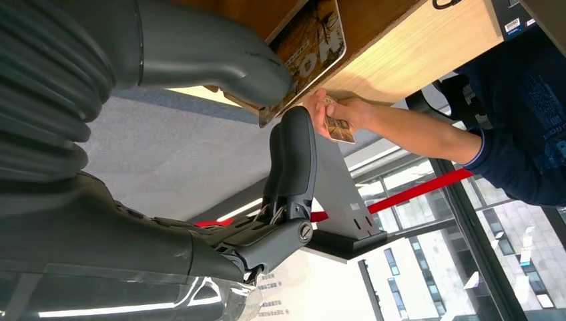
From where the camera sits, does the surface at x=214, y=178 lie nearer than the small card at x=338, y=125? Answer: no
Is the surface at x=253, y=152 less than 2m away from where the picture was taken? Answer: no
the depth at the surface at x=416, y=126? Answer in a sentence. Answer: It's 0.50m away.
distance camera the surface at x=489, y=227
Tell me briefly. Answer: About 3.21m.
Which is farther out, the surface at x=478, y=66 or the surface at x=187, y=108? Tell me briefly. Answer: Looks like the surface at x=187, y=108.
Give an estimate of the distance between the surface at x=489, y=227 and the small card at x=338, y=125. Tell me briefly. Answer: About 3.66m apart.
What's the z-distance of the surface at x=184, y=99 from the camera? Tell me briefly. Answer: About 1.68m from the camera.
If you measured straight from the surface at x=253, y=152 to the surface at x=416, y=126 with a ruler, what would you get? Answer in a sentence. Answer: They're about 2.32m apart.
